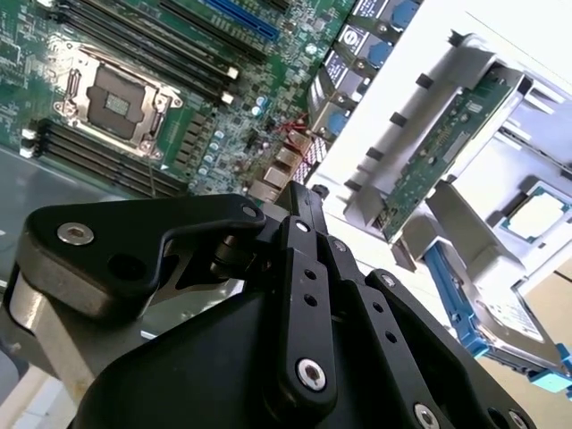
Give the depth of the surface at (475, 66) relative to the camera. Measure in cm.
Approximately 28.0 cm.
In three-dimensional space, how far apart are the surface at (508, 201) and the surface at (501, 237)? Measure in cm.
The distance is about 4.5 cm.
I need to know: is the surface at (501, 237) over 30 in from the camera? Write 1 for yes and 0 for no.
0
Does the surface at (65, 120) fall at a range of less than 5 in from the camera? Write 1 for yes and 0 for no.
0
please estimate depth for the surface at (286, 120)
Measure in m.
Looks like 0.315 m.
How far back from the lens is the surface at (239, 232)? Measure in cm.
Roughly 10.4 cm from the viewpoint.
